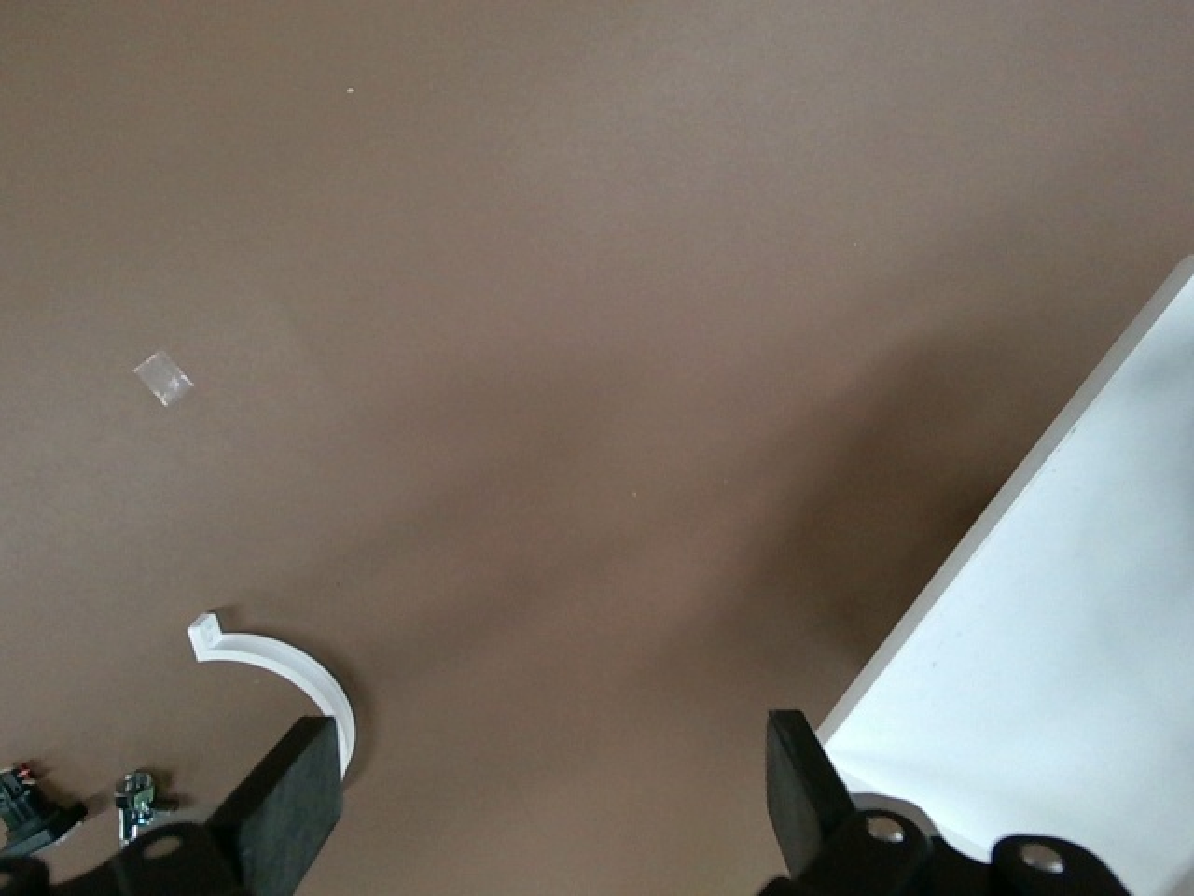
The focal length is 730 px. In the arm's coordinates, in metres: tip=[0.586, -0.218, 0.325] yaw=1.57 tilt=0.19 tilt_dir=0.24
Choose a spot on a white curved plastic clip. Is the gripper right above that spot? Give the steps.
White curved plastic clip: at (217, 644)
Spot straight below the gripper: (563, 414)
Error right in the picture ≈ -0.246 m
Error up in the picture ≈ -0.152 m
Picture right, in the arm's axes = (cos(yaw), sin(yaw)) = (cos(1.57), sin(1.57)) = (0.001, 1.000)
Picture up, in the arm's axes = (-sin(yaw), cos(yaw)) = (-1.000, 0.001)
Move = error right × picture right + error up × picture up = -0.246 × (0.001, 1.000) + (-0.152) × (-1.000, 0.001) = (0.152, -0.246) m
Target = tip + move = (0.586, -0.218) + (0.152, -0.246) = (0.738, -0.464) m
Length of the move = √(0.152² + (-0.246)²) = 0.289 m
Lined up (within 0.02 m)? 0.289 ≥ 0.02, so no
